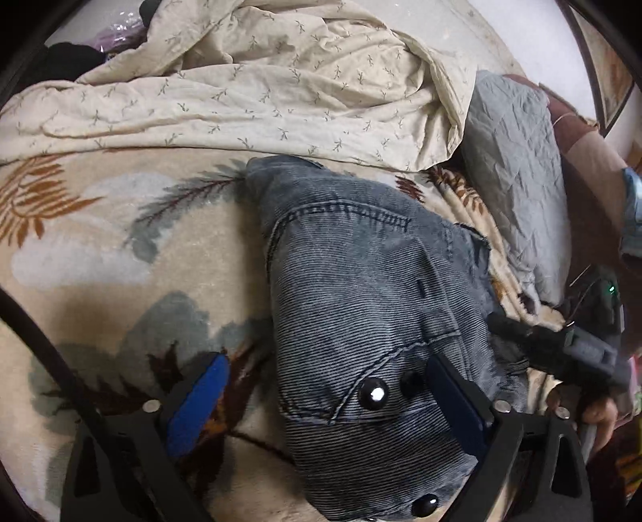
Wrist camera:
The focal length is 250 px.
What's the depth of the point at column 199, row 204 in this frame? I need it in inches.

approx. 6.1 inches

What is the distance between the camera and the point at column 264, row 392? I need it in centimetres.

approx. 11.4 centimetres

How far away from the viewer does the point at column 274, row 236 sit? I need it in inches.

approx. 5.1 inches

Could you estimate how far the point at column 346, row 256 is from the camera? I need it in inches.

approx. 4.8 inches

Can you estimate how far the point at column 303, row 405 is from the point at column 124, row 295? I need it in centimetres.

approx. 10.9 centimetres

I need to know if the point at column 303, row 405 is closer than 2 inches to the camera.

no

